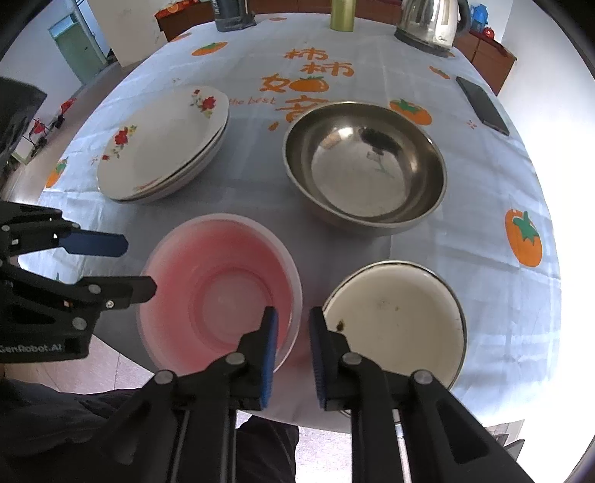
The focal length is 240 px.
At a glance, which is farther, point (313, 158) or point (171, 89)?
point (171, 89)

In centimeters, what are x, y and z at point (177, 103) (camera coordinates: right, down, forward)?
(-15.6, -18.6, 24.1)

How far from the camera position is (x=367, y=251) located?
0.629ft

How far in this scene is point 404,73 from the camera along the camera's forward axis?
0.309m

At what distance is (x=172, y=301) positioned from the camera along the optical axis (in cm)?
15.7

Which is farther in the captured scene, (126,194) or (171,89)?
(171,89)

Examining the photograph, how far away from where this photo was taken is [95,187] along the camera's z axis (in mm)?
245

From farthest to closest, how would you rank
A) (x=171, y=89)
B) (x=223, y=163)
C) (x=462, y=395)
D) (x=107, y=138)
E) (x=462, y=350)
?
(x=171, y=89)
(x=107, y=138)
(x=223, y=163)
(x=462, y=395)
(x=462, y=350)

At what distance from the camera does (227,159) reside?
0.236 meters

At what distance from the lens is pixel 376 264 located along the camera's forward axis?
0.459 feet

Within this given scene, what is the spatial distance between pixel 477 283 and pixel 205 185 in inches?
11.41

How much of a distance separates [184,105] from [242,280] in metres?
0.241

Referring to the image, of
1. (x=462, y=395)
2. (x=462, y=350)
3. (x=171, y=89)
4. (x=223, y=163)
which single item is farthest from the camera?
(x=171, y=89)

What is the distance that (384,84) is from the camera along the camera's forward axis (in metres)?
0.288

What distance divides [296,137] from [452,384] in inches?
8.32

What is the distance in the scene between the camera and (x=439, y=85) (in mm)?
301

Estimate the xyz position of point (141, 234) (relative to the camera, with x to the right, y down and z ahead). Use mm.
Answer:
(-164, -10, 209)

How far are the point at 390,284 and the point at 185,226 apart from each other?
14.7 centimetres

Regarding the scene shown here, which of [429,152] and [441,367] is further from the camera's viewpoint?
[429,152]

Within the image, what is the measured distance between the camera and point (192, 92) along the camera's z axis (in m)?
0.237

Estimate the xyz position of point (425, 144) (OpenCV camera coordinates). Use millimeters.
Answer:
(107, -82, 163)

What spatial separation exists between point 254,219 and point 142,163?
0.556 ft

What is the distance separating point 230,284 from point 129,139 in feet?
0.796
